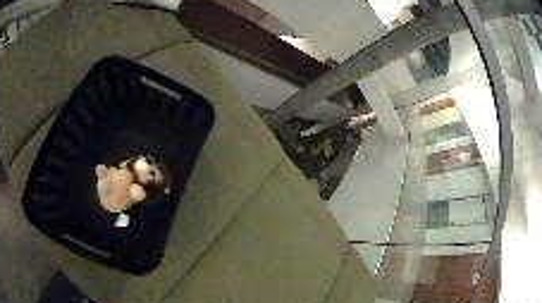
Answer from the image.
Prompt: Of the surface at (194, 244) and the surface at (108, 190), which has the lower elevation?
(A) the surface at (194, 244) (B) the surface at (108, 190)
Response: A

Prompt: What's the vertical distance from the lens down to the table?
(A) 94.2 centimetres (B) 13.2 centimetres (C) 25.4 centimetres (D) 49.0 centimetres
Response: D

